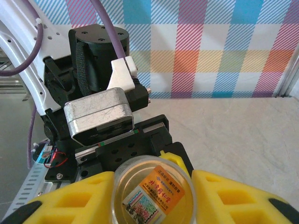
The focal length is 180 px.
Query: What distance is the cap at (151,189) from the camera at?
[a] 3 inches
[b] 2 inches
Result: [a]
